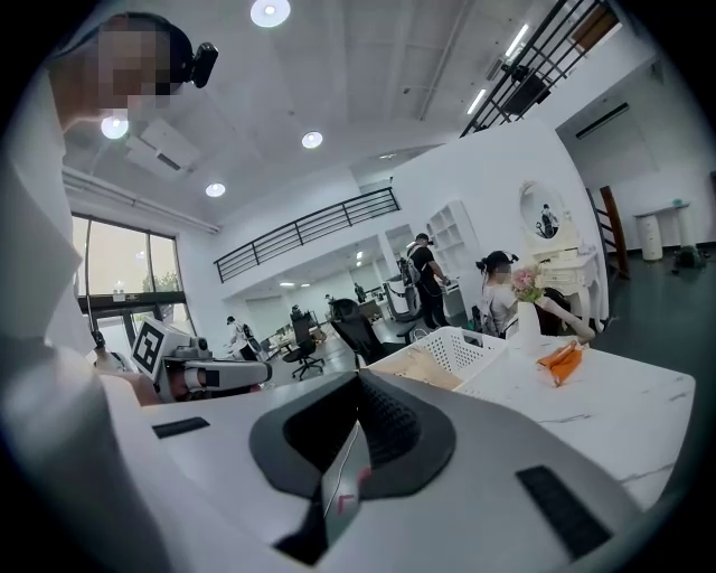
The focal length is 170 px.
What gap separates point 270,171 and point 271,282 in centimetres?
339.6

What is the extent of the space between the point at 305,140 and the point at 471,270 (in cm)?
463.5

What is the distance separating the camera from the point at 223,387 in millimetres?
147

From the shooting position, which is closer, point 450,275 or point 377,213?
point 450,275

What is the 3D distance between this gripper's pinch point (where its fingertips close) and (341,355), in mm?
3550

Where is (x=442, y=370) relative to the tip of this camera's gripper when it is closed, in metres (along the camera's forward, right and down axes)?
(0.321, 0.245, 0.184)

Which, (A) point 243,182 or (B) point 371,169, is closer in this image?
(A) point 243,182

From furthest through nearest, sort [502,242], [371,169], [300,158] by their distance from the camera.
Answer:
[371,169], [300,158], [502,242]

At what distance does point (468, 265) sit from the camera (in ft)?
8.135

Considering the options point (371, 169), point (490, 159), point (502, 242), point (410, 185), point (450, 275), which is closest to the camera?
point (490, 159)

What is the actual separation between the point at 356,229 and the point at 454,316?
3.303 meters

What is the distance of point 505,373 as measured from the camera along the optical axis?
0.294 m

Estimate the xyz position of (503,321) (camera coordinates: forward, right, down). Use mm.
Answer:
(1123, 1183, 276)

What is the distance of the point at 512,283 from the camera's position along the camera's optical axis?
111.6cm

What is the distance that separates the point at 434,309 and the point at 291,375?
292.8cm

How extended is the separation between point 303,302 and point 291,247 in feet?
8.022

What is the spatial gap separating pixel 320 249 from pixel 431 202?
9.935ft

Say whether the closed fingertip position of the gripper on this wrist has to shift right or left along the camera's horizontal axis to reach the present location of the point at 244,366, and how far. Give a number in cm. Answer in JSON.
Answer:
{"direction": "left", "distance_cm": 13.0}

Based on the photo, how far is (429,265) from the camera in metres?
2.351

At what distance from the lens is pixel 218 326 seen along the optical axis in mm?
4153

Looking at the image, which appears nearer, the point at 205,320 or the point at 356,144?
the point at 205,320

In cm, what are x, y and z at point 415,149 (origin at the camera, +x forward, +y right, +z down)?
(469.2, 192.9, -476.8)

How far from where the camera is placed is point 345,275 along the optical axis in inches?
249.96

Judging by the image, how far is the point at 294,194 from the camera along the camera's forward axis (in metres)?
4.648

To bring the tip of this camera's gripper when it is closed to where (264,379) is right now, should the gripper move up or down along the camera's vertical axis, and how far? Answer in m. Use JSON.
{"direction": "down", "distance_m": 0.059}

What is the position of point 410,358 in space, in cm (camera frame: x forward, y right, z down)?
(48.4, 15.5, 21.6)

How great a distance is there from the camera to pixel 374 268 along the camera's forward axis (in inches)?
253.53
